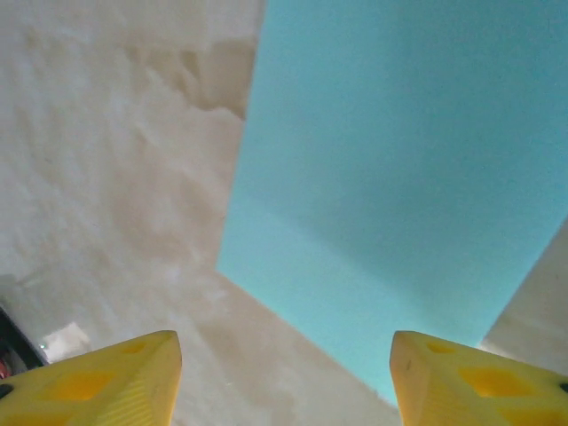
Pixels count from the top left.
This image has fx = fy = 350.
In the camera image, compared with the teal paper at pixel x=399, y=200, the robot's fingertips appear lower.
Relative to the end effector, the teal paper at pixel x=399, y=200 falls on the right.
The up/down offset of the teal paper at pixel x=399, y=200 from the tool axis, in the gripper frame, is 0.032 m up.
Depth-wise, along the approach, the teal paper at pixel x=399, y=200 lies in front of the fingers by 0.026 m.
